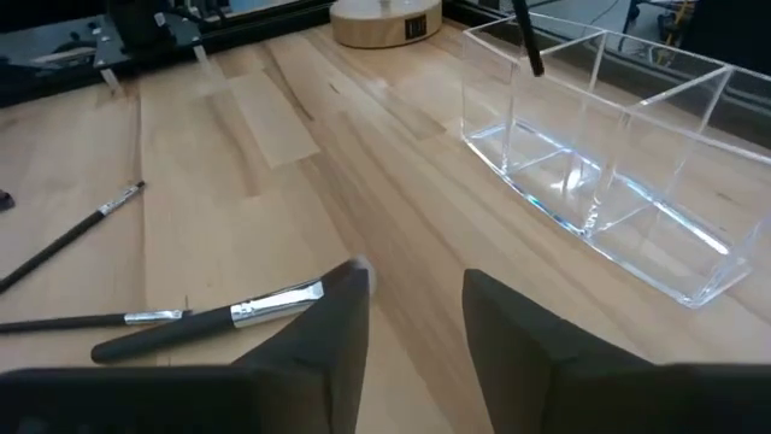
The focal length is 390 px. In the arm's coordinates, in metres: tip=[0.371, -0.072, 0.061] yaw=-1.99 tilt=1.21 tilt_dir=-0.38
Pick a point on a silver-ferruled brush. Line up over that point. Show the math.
Silver-ferruled brush: at (218, 316)
Going straight down, the gripper lands at: (429, 404)
Gap right in the picture ≈ -0.098 m
Gap up in the picture ≈ 0.042 m
Picture right, in the arm's axes = (cos(yaw), sin(yaw)) = (cos(-1.99), sin(-1.99)) = (-0.407, -0.913)
Picture up, in the arm's axes = (-sin(yaw), cos(yaw)) = (0.913, -0.407)
Move = gap right · picture right + gap up · picture up = -0.098 · (-0.407, -0.913) + 0.042 · (0.913, -0.407) = (0.078, 0.072) m
New position = tip + move = (0.371, -0.072) + (0.078, 0.072) = (0.449, 0.000) m
Distance to move = √(0.078² + 0.072²) = 0.106 m
Lined up before the move (within 0.02 m)? 0.106 ≥ 0.02, so no
